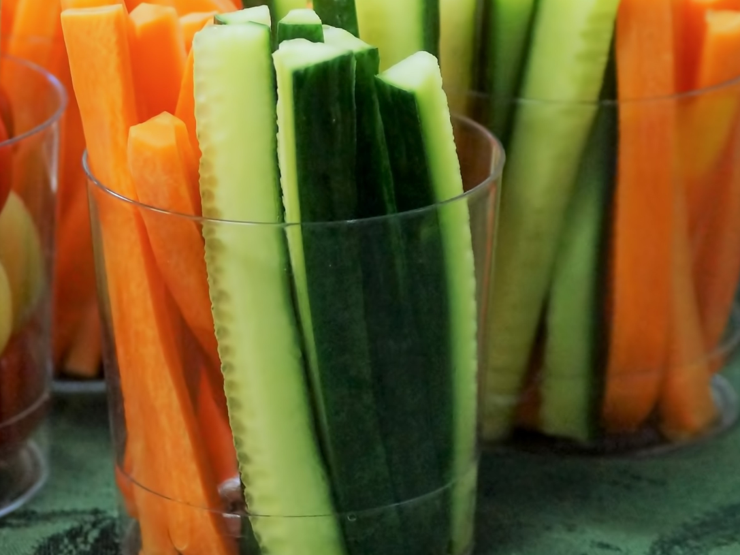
[INFO] distance the green grape located at 19,256 to the carrot stick located at 642,207: 125 millimetres
